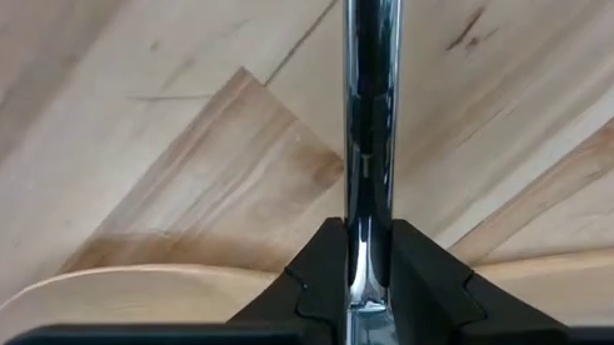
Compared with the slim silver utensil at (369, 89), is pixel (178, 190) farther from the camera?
Yes.
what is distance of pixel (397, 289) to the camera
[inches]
3
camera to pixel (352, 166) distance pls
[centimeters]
10
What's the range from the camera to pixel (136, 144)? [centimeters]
13
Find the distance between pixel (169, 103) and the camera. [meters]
0.12
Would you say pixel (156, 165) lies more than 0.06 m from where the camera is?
Yes.
